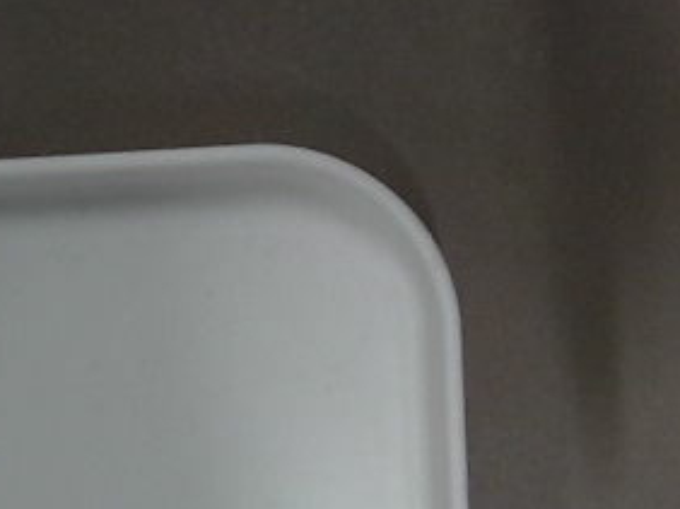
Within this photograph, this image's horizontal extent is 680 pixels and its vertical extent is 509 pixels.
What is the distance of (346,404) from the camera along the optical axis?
8.33 inches

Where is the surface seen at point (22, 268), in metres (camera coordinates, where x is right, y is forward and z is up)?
(-0.058, 0.207, -0.003)

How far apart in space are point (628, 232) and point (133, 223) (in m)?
0.092

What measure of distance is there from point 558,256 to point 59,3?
0.337 feet

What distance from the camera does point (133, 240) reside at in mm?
207

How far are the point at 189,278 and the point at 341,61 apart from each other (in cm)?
4.9

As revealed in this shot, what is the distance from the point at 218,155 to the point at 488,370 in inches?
2.56

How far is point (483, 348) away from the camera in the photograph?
21.1 cm

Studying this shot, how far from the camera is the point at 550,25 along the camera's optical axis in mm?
205

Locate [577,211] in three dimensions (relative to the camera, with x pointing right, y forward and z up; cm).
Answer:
(4.5, 20.9, 0.8)

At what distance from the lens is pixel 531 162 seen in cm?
20.7

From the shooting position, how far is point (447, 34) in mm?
204

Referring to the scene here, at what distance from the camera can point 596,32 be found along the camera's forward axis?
0.672 feet

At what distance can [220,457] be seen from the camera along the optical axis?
8.34 inches

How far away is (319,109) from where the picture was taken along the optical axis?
8.08 inches

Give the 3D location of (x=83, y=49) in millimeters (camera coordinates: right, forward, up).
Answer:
(-46, 203, 37)

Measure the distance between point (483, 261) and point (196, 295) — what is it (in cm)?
5.4

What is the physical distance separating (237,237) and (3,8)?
0.059m
